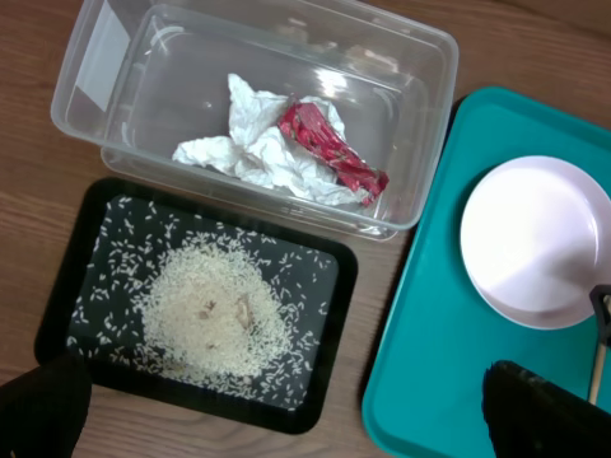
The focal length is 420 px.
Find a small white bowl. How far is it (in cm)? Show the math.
Location: (540, 228)
Edge pixels: (490, 304), (591, 178)
Span in pixels = sqrt((591 - 490)^2 + (304 - 178)^2) = 161 px
Real span: about 18.2 cm
Depth = focal length * real span / span in pixels = 420 * 18.2 / 161 = 47.5 cm
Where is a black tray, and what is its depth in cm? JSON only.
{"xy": [264, 414], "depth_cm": 41.8}
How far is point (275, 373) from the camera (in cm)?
42.2
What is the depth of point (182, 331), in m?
0.42
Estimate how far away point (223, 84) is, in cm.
44.5
